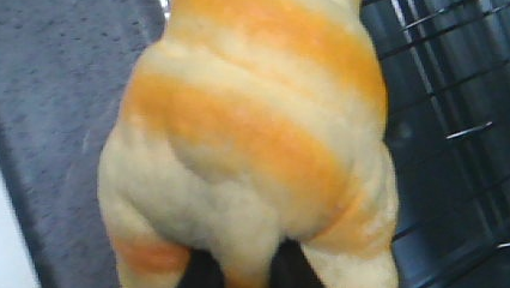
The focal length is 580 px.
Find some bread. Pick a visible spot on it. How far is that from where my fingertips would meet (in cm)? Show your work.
Where the fingertips would meet: pixel (251, 287), depth ≈ 11.7 cm
Bread: pixel (244, 147), depth ≈ 10.7 cm
Forward = object depth - fingertip depth = 10.7 - 11.7 = -1.0 cm
Right of the fingertips ≈ -0.1 cm
Down from the fingertips ≈ -2.8 cm
Distance = √(forward² + right² + down²) = √((-1.0)² + (-0.1)² + (-2.8)²) = 3.0 cm
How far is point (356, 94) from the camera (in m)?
0.121
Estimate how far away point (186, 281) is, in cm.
9.7
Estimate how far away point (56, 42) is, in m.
0.276
